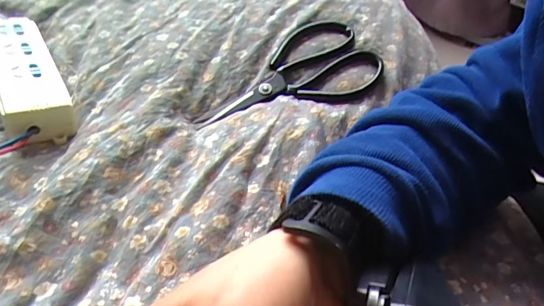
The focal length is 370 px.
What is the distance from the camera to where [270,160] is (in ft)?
0.948

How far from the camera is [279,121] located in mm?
310

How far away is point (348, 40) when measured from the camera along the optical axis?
36.4 cm

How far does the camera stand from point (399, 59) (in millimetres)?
364

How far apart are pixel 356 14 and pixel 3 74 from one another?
1.114 feet

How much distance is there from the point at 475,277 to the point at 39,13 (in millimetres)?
511

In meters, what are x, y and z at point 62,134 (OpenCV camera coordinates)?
(-0.183, -0.016, 0.325)

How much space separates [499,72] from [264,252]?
21.3 cm

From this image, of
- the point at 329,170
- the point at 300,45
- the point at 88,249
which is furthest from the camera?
the point at 300,45

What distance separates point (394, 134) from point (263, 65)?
0.165 metres

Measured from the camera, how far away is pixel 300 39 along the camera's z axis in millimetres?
372

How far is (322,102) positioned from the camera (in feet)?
1.085

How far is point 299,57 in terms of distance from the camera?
358 mm

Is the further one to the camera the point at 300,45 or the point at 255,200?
the point at 300,45

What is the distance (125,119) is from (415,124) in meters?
0.231

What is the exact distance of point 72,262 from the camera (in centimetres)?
25.1

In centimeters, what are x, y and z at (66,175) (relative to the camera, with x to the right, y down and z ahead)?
(-15.5, 1.7, 28.0)

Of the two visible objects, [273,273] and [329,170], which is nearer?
[273,273]

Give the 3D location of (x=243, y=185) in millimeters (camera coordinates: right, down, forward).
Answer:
(-21, 24, 276)

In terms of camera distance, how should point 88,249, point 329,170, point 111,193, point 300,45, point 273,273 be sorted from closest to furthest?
point 273,273 → point 329,170 → point 88,249 → point 111,193 → point 300,45

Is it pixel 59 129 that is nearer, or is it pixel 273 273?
pixel 273 273

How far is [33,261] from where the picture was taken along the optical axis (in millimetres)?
250

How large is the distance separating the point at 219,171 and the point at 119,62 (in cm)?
17.3
